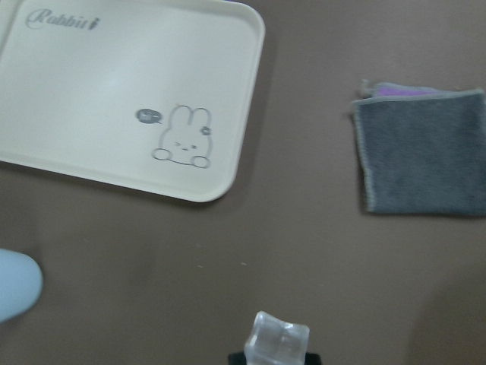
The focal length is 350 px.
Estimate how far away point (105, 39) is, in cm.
39.4
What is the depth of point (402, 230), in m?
0.332
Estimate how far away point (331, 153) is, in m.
0.351
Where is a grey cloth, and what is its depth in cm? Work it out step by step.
Position in the image: (422, 142)
Edges: (419, 95), (423, 213)
Apparent size = √((423 − 419)² + (213 − 95)²) = 118 px
Physical size ≈ 11.7 cm
Depth = focal length × physical size ÷ apparent size = 350 × 11.7 ÷ 118 = 34.7 cm
